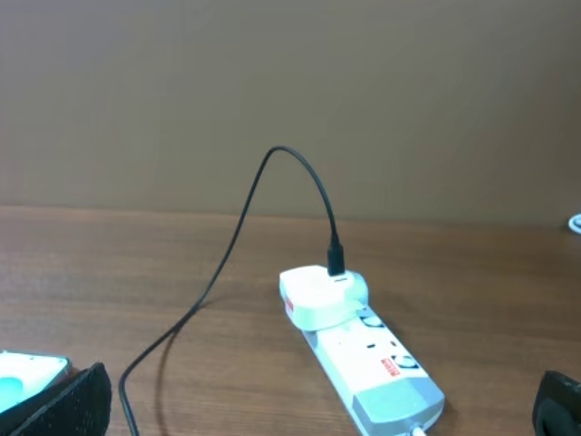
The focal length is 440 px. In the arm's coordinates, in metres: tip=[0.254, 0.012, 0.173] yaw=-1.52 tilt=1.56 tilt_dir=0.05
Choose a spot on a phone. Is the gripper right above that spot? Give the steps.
Phone: pixel (18, 374)
Going straight down, the gripper lands: below the image
Offset right in the image ≈ -0.234 m
Offset up in the image ≈ 0.187 m
Image right, in the arm's axes = (cos(yaw), sin(yaw)) = (cos(-1.52), sin(-1.52)) = (0.051, -0.999)
Image up, in the arm's axes = (-sin(yaw), cos(yaw)) = (0.999, 0.051)
Move = offset right · image right + offset up · image up = -0.234 · (0.051, -0.999) + 0.187 · (0.999, 0.051) = (0.175, 0.243) m
Target = tip + move = (0.254, 0.012) + (0.175, 0.243) = (0.429, 0.255) m
Distance to move = √(0.175² + 0.243²) = 0.299 m
Lined up (within 0.02 m)? 0.299 ≥ 0.02, so no
